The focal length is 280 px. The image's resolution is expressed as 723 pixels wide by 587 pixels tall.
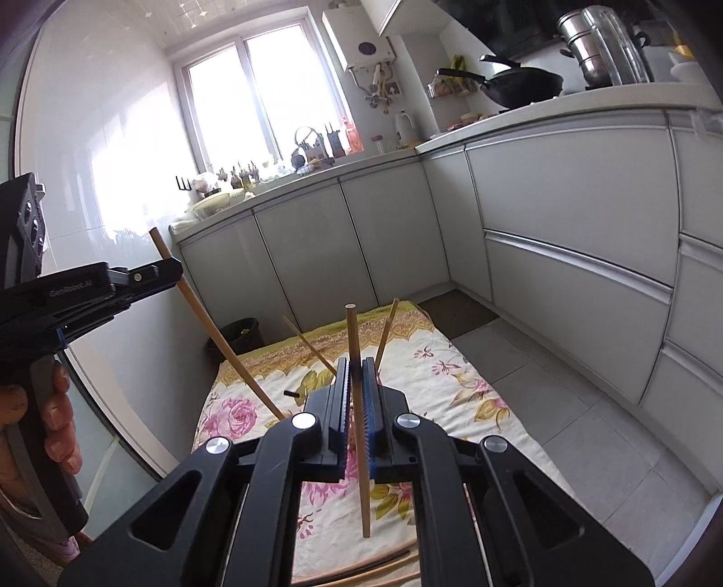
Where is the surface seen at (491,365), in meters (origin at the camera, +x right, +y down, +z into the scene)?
(0.471, 0.230, 0.876)

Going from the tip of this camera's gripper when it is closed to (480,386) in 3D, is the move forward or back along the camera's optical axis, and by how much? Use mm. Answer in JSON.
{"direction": "forward", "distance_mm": 299}

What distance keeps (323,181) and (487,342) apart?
3.115ft

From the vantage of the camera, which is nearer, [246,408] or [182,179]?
[246,408]

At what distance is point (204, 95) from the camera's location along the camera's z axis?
1.38 m

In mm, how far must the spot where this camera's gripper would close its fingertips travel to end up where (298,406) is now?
460

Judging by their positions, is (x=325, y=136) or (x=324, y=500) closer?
(x=324, y=500)

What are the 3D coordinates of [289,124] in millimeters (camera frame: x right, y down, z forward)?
(-454, -1177, 1571)

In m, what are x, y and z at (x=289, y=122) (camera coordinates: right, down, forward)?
(-0.454, -1.194, 1.565)

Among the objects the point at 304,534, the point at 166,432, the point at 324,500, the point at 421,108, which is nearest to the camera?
the point at 304,534

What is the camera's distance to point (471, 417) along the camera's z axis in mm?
377

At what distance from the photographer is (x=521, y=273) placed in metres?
0.79

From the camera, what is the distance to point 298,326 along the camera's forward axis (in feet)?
4.36

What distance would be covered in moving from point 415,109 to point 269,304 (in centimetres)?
145.3

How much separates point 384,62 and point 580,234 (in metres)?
1.65

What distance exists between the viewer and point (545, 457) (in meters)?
0.26

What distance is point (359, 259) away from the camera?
4.200 ft

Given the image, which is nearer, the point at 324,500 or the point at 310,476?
the point at 310,476

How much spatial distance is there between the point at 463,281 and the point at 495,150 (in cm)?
69.9

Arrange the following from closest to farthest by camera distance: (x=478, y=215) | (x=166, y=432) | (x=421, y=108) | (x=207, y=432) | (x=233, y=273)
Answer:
(x=207, y=432) < (x=166, y=432) < (x=478, y=215) < (x=233, y=273) < (x=421, y=108)

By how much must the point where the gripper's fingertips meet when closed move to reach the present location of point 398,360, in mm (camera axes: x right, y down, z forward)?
(88, 92, 450)

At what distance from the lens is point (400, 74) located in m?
1.34

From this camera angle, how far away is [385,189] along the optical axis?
119.0 centimetres

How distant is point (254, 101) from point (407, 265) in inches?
60.42

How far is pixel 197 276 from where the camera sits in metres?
1.16

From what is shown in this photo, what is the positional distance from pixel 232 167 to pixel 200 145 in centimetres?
34.7

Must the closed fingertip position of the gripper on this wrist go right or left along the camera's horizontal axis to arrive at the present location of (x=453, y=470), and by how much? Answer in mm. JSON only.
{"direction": "right", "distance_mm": 22}
